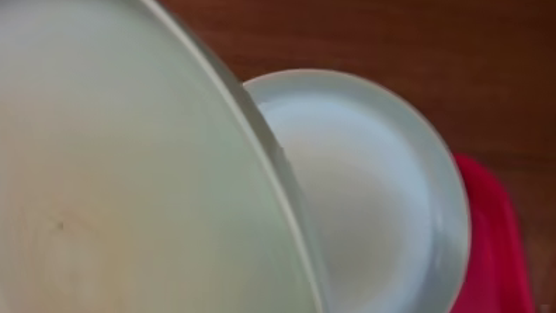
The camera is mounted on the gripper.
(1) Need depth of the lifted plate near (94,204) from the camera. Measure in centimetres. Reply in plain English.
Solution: Seen from the camera, the lifted plate near (94,204) lies at a depth of 14 centimetres.
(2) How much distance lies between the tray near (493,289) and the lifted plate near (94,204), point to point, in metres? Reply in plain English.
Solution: The tray near (493,289) and the lifted plate near (94,204) are 0.25 metres apart.
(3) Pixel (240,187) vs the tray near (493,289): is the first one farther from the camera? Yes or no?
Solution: no
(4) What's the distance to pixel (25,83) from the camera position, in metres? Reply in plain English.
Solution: From where the picture was taken, pixel (25,83) is about 0.14 metres away.
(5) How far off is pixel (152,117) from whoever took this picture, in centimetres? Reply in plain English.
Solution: Pixel (152,117) sits 12 centimetres from the camera.
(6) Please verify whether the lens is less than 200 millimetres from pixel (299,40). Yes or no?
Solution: no
